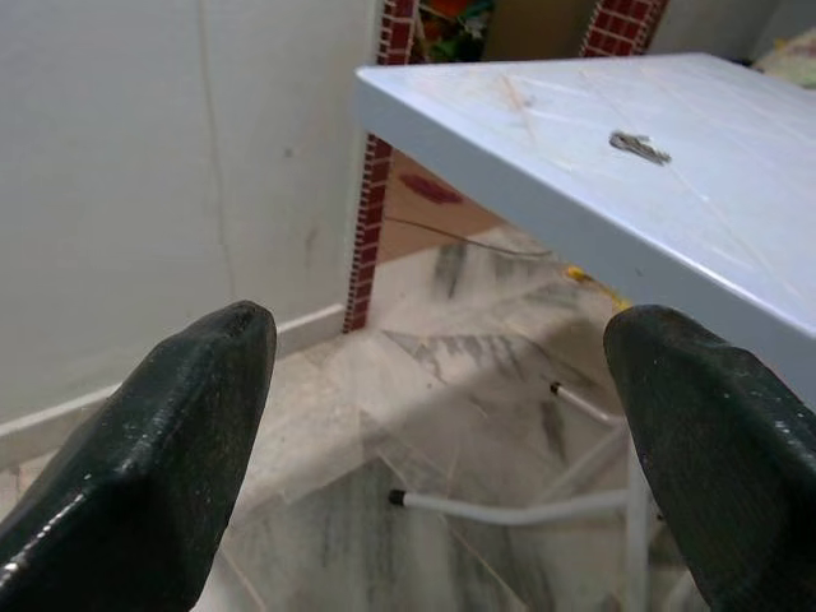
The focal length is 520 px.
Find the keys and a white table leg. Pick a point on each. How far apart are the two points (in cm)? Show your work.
Keys: at (638, 145), depth ≈ 41.9 cm
White table leg: at (510, 511), depth ≈ 80.0 cm
Difference across the image ≈ 45.6 cm
Depth difference = 80.0 - 41.9 = 38.1 cm
Total distance = √(difference across the image² + depth difference²) = √(45.6² + 38.1²) = 59.4 cm
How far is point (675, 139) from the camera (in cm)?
45.6
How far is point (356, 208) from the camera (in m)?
1.008
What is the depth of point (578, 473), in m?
0.966
